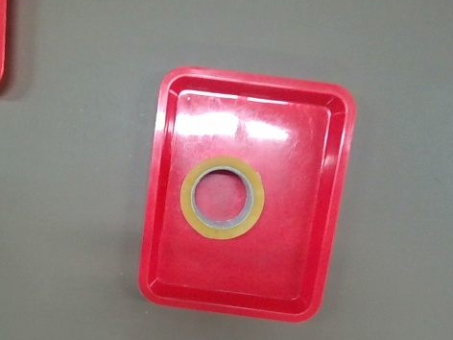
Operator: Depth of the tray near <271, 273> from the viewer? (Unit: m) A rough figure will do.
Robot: 0.55
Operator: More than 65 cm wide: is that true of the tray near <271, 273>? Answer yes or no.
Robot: no
